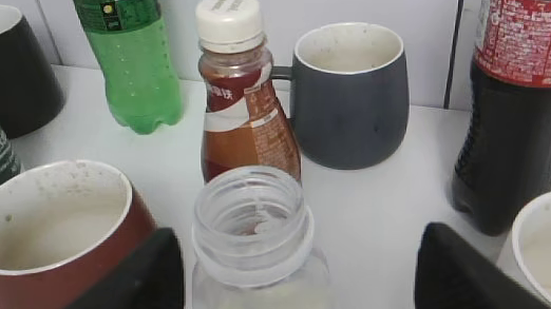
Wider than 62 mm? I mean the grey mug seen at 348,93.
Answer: yes
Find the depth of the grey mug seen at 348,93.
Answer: Roughly 13.1 in.
